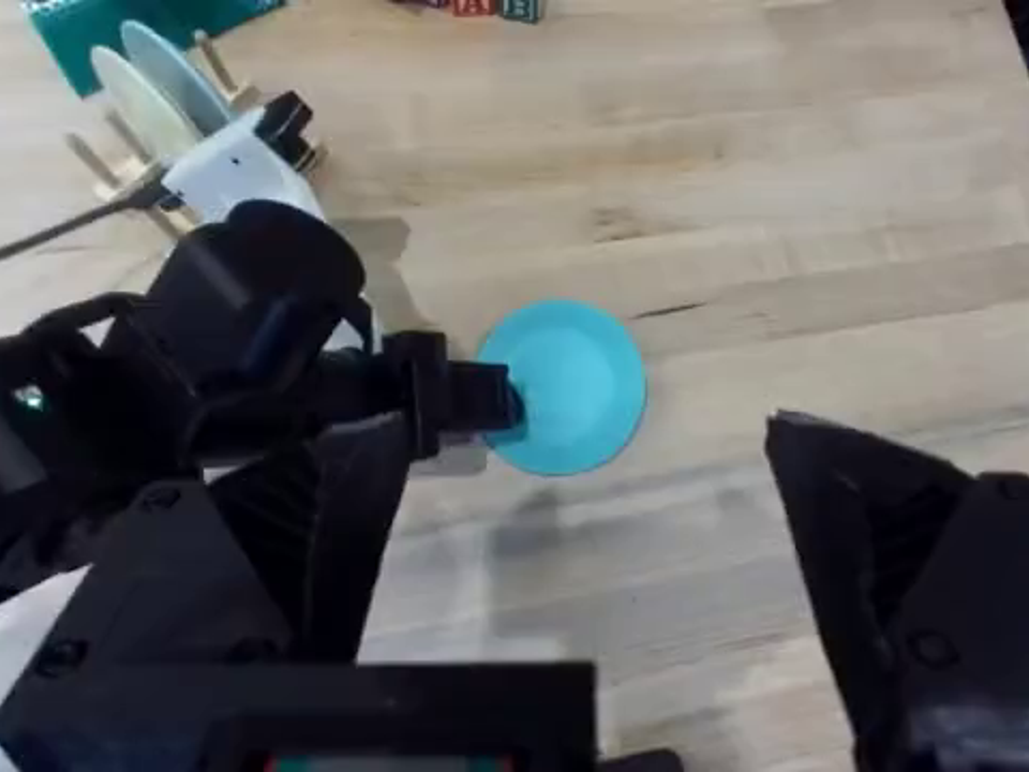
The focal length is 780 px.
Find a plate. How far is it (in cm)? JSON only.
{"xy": [564, 346], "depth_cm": 53.3}
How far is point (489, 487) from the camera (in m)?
0.51
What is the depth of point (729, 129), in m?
0.60
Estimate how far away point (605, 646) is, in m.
0.49
